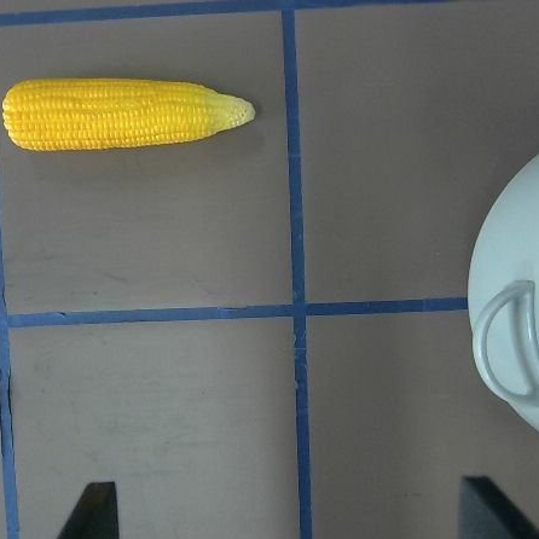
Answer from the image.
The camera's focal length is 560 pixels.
Question: Tell me the distance from the camera to the pot.
Answer: 32.8 cm

Question: How far does the camera sit from the corn?
Answer: 39.8 cm

Question: What is the length of the corn at its widest or tallest, whichever is longer?
Answer: 18.2 cm

